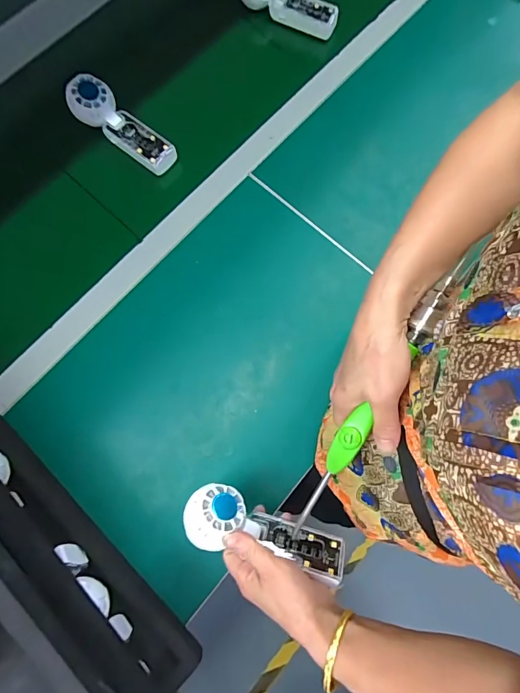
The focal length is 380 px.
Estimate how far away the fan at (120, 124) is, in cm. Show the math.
Edge pixels: (69, 81), (167, 171)
True size ~ 19.4 cm
Apparent size = sqrt((167 - 69)**2 + (171 - 81)**2) = 133 px
Depth = focal length * true size / apparent size = 380 * 19.4 / 133 = 55.4 cm
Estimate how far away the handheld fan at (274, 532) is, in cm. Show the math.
Edge pixels: (183, 509), (344, 554)
True size ~ 17.7 cm
Apparent size = sqrt((344 - 183)**2 + (554 - 509)**2) = 167 px
Depth = focal length * true size / apparent size = 380 * 17.7 / 167 = 40.3 cm
